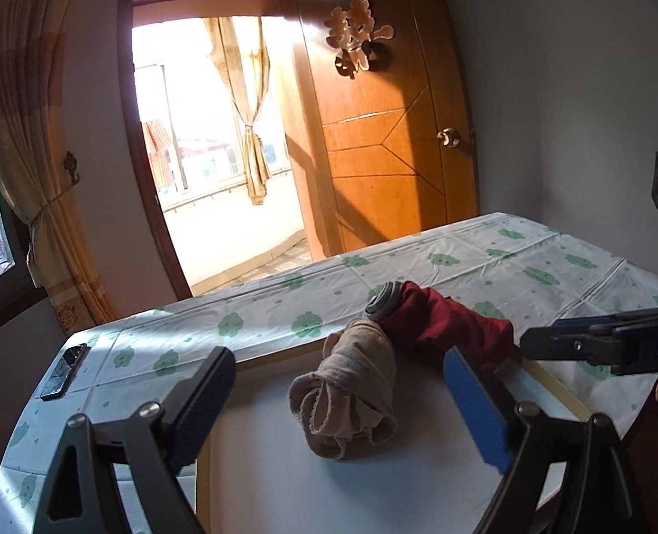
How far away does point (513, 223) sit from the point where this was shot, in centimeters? 60.0 centimeters or so.
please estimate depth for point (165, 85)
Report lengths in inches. Approximately 79.5 inches.
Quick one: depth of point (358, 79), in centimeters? 93.9 centimeters.
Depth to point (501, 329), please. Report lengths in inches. I'd estimate 9.2 inches.
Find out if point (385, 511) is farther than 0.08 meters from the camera yes
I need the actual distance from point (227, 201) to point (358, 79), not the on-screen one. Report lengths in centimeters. My estimate is 206.7 centimeters.
